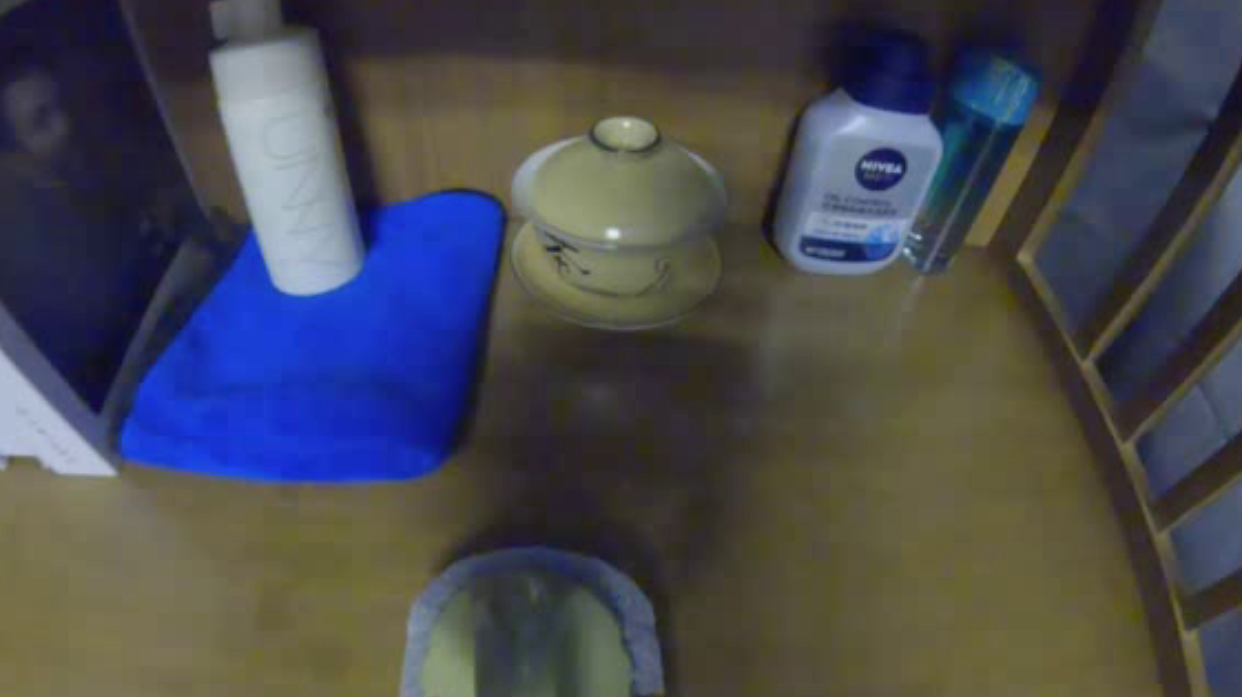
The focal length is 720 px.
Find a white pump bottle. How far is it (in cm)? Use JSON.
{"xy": [282, 142], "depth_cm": 23.0}
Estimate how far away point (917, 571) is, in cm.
21.9
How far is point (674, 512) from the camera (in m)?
0.235
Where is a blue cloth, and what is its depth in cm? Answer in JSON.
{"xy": [337, 352], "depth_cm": 25.3}
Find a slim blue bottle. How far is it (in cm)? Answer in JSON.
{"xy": [970, 153], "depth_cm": 25.0}
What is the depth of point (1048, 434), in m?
0.252
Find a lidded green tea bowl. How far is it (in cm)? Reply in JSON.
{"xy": [618, 202], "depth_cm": 23.5}
